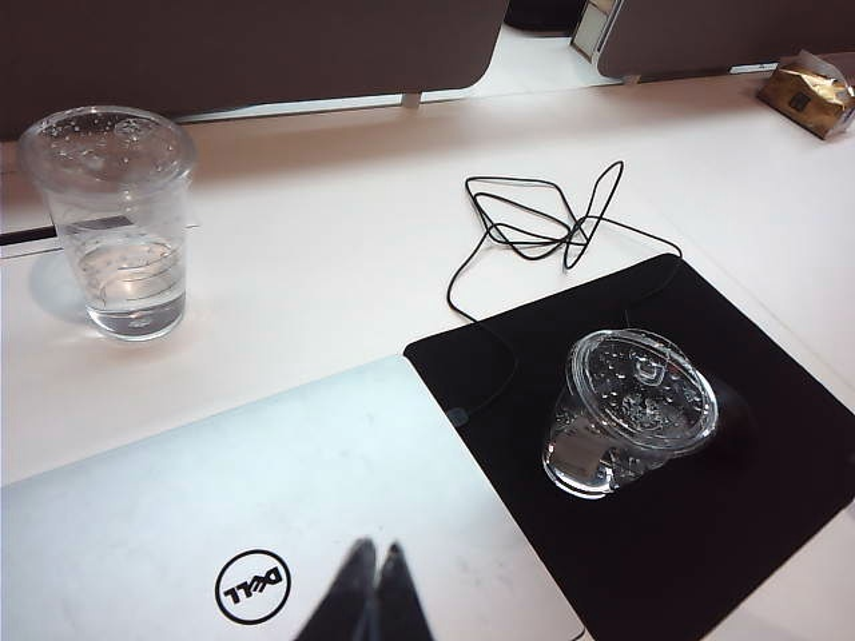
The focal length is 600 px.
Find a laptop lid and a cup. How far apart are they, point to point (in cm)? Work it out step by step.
Laptop lid: at (173, 509), depth ≈ 35.8 cm
Cup: at (627, 414), depth ≈ 37.0 cm
Difference in the image plane ≈ 27.6 cm
Depth difference = 37.0 - 35.8 = 1.2 cm
Total distance = √(difference in the image plane² + depth difference²) = √(27.6² + 1.2²) = 27.6 cm
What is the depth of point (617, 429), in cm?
36.3
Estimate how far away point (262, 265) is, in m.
0.529
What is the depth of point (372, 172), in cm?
65.4
